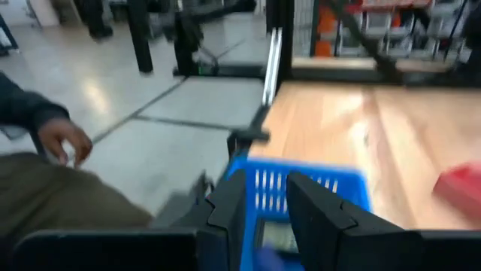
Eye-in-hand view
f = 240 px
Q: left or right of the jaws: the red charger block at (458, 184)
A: The red charger block at (458, 184)? right.
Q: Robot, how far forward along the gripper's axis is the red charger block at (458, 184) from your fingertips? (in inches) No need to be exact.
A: 4 in from the fingertips.
